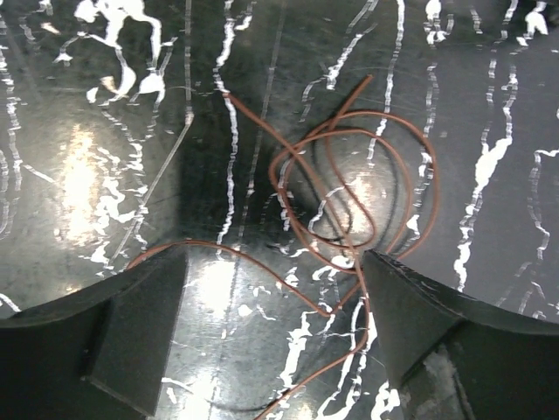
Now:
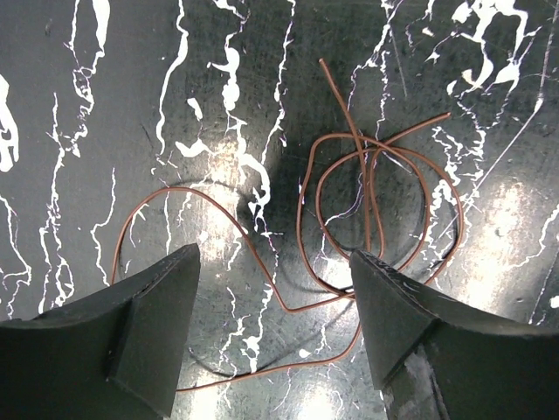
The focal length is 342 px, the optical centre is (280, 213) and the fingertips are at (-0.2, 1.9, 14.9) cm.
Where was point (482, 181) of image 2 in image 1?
[148, 197]
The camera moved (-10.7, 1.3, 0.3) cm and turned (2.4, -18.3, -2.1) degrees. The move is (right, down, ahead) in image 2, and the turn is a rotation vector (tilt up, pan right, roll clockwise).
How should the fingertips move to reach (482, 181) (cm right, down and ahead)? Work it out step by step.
Same point in image 1: (148, 197)
Lens distortion: small
Without the rotation = (148, 197) rotated by (-2.4, 18.3, 2.1) degrees = (264, 209)
Disparity in x = 264 - 482 = -218 px
Pixels from centre = 264 - 280 = -16 px
Depth = (focal length * move right - pixels from centre * move ahead) / disparity = (342 * (-10.7) - (-16) * 0.3) / (-218) = (-3659.4 - (-4.8)) / (-218) = -3654.6 / (-218) = 16.8 cm
Right of the camera = (x - centre x) * depth / focal length = (482 - 280) * 16.8 / 342 = 9.9 cm
Down from the camera = (y - centre y) * depth / focal length = (181 - 213) * 16.8 / 342 = -1.6 cm
Offset = (right, down, depth) - fingertips = (9.9, -1.6, 16.8) - (-0.2, 1.9, 14.9) = (10.1, -3.5, 1.9) cm
Between the fingers? no
